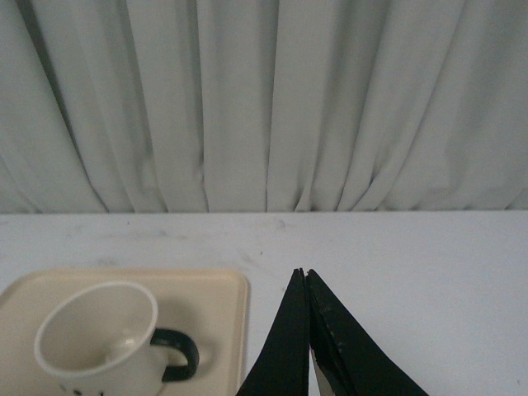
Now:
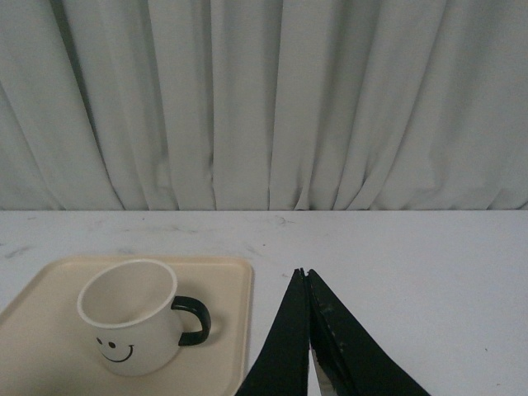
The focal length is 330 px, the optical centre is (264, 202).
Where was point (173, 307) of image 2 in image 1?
[153, 342]
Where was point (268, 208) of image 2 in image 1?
[266, 209]
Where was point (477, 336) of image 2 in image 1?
[506, 363]
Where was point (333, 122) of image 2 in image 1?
[339, 115]
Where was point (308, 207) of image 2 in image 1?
[310, 208]
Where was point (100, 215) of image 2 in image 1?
[80, 219]
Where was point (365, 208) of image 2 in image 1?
[372, 208]
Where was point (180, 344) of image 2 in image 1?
[163, 380]
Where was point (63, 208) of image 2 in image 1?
[39, 211]
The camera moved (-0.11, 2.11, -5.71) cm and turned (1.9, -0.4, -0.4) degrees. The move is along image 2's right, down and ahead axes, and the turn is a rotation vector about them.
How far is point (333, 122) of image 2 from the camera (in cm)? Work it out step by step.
In image 1: (339, 115)
Lens distortion: small
Corrected for the turn = (339, 115) rotated by (-1.9, 0.4, 0.4) degrees = (341, 127)
Shift in x = 341 - 333 = 8 px, too small to triangulate
Depth ≈ 51.5 cm
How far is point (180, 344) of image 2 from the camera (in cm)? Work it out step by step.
In image 1: (163, 380)
Lens distortion: small
Corrected for the turn = (163, 380) rotated by (-1.9, 0.4, 0.4) degrees = (162, 393)
Shift in y = 393 - 344 = 49 px
Pixels from centre = 393 - 202 = 191 px
Depth = (focal length * move down - pixels from centre * move ahead) / shift = (330 * 2.11 - 191 * (-5.71)) / 49 = (696.3 - (-1090.61)) / 49 = 1786.91 / 49 = 36.5 cm
